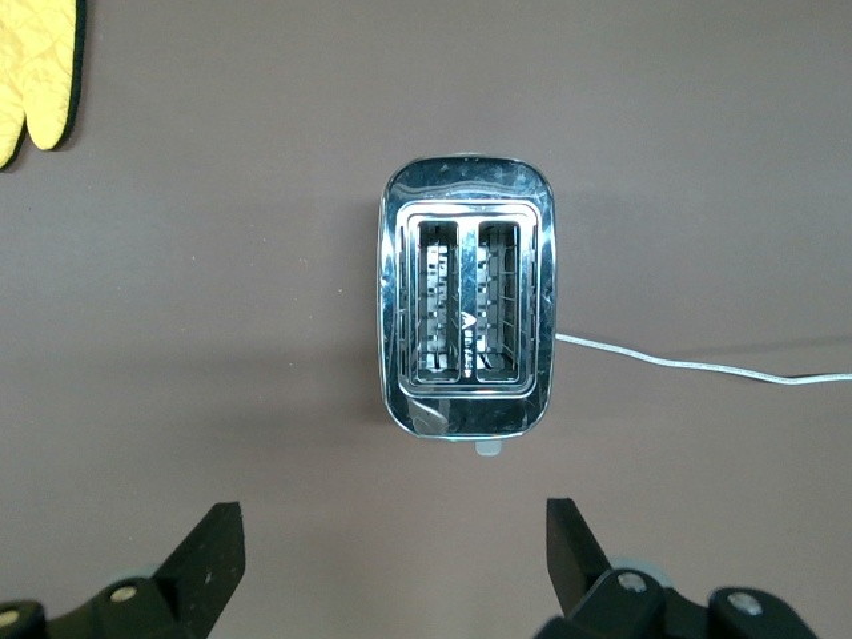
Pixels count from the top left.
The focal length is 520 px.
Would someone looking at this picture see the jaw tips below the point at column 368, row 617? No.
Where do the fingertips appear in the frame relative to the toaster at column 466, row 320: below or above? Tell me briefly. In the frame, the fingertips are below the toaster at column 466, row 320.
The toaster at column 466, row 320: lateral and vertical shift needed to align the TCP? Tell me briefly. The offset is 4.6 centimetres right and 2.8 centimetres up.
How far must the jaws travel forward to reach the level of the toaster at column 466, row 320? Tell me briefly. Around 28.5 centimetres forward.
